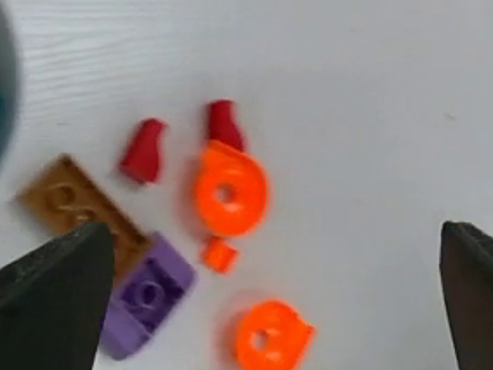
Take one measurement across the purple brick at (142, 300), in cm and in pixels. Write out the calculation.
Physical size ≈ 5.9 cm
Endpoints: (108, 351), (176, 252)
Size in pixels = √((176 - 108)² + (351 - 252)²) = 120 px
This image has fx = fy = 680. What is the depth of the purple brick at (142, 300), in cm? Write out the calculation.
Distance = focal length × physical size / size in pixels = 680 × 5.9 / 120 = 33.4 cm
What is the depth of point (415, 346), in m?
0.490
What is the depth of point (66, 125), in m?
0.351
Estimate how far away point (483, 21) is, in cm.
58.7
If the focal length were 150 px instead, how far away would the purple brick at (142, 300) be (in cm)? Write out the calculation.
Distance = focal length × physical size / size in pixels = 150 × 5.9 / 120 = 7.4 cm
